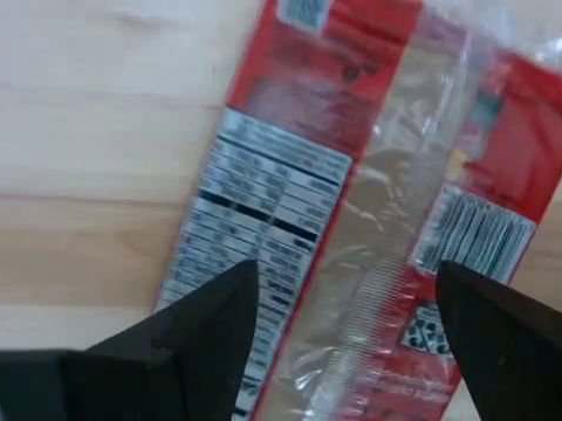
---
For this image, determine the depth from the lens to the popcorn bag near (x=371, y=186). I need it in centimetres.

10.8cm

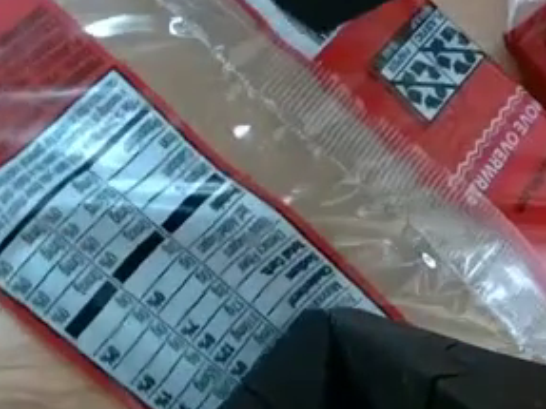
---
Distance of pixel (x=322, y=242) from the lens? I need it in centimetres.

10.9cm

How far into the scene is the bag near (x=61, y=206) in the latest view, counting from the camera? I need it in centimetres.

9.8cm

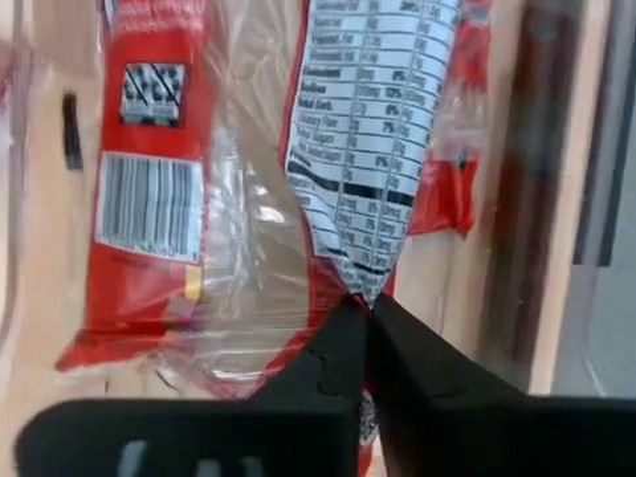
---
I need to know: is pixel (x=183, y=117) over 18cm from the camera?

no

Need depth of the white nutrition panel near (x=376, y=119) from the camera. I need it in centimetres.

10.2cm

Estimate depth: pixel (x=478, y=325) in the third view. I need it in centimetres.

20.7cm

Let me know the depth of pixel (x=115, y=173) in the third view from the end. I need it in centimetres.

11.0cm

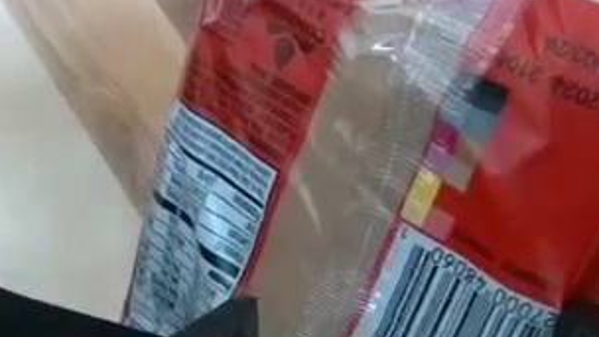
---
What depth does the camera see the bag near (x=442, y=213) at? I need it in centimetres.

11.1cm

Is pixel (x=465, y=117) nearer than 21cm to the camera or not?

yes

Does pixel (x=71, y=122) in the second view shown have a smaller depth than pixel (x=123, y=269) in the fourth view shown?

yes

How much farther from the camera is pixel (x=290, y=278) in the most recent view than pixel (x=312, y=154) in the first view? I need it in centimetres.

2.5cm

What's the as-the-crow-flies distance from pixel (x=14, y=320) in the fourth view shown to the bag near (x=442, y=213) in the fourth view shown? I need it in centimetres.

9.0cm

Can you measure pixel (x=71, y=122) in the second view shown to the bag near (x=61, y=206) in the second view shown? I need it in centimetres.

1.4cm

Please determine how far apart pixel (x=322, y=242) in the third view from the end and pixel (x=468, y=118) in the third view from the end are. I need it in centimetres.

4.0cm

